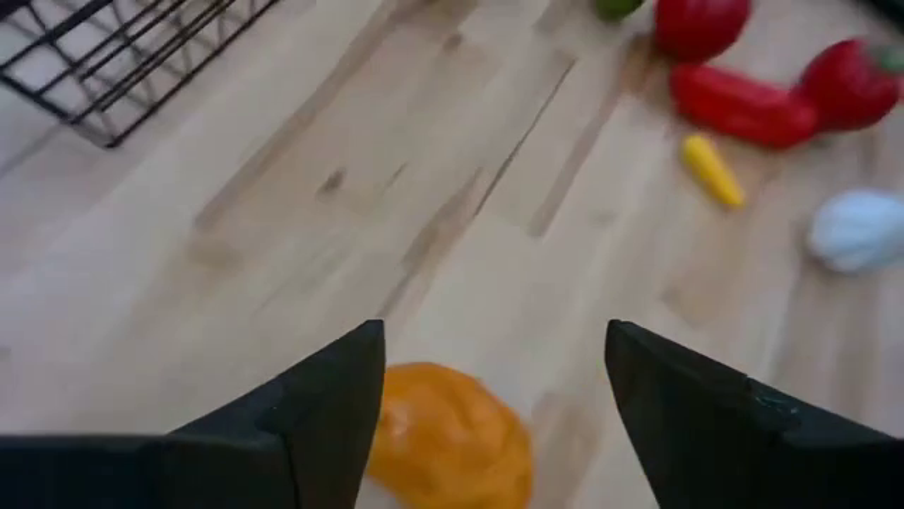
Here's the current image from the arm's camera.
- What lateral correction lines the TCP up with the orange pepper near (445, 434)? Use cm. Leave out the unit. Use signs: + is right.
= -1.5
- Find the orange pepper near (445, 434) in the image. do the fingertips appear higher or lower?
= higher
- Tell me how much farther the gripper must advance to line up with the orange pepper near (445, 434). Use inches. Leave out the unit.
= 2.5
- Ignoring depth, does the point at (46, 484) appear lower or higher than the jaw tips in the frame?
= lower
